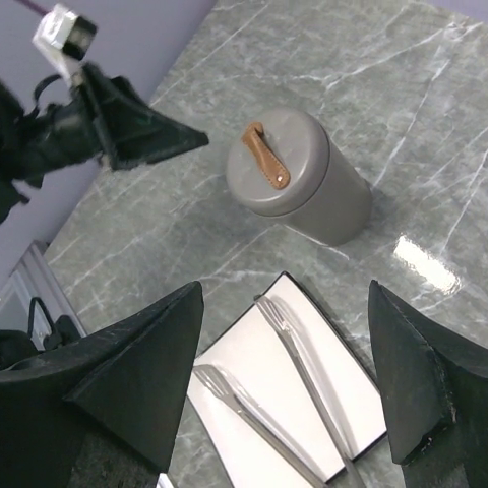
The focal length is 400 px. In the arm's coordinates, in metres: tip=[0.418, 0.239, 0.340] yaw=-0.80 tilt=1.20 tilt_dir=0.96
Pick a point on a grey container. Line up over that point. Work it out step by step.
Grey container: at (324, 200)
Going straight down, the gripper lands at: (428, 334)
Offset right in the picture: about -0.067 m
Offset up in the picture: about 0.122 m
Picture right, in the arm's axes = (cos(yaw), sin(yaw)) = (cos(-0.80), sin(-0.80)) = (0.697, -0.717)
Picture up, in the arm's axes = (-sin(yaw), cos(yaw)) = (0.717, 0.697)
Move = offset right * picture right + offset up * picture up = -0.067 * (0.697, -0.717) + 0.122 * (0.717, 0.697) = (0.041, 0.133) m
Target = tip + move = (0.418, 0.239) + (0.041, 0.133) = (0.459, 0.372) m
Distance to move = sqrt(0.041^2 + 0.133^2) = 0.139 m
Lined up already (within 0.02 m)? 0.139 >= 0.02, so no
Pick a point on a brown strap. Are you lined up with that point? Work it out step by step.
Brown strap: at (270, 165)
Going straight down, the gripper lands at: (428, 334)
Offset right in the picture: about -0.097 m
Offset up in the picture: about 0.143 m
Picture right, in the arm's axes = (cos(yaw), sin(yaw)) = (cos(-0.80), sin(-0.80)) = (0.697, -0.717)
Picture up, in the arm's axes = (-sin(yaw), cos(yaw)) = (0.717, 0.697)
Move = offset right * picture right + offset up * picture up = -0.097 * (0.697, -0.717) + 0.143 * (0.717, 0.697) = (0.035, 0.169) m
Target = tip + move = (0.418, 0.239) + (0.035, 0.169) = (0.453, 0.408) m
Distance to move = sqrt(0.035^2 + 0.169^2) = 0.173 m
Lined up (within 0.02 m)? 0.173 >= 0.02, so no
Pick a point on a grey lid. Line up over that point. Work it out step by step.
Grey lid: at (295, 136)
Going straight down, the gripper lands at: (428, 334)
Offset right in the picture: about -0.075 m
Offset up in the picture: about 0.167 m
Picture right, in the arm's axes = (cos(yaw), sin(yaw)) = (cos(-0.80), sin(-0.80)) = (0.697, -0.717)
Picture up, in the arm's axes = (-sin(yaw), cos(yaw)) = (0.717, 0.697)
Move = offset right * picture right + offset up * picture up = -0.075 * (0.697, -0.717) + 0.167 * (0.717, 0.697) = (0.067, 0.170) m
Target = tip + move = (0.418, 0.239) + (0.067, 0.170) = (0.485, 0.409) m
Distance to move = sqrt(0.067^2 + 0.170^2) = 0.183 m
Lined up already (within 0.02 m)? 0.183 >= 0.02, so no
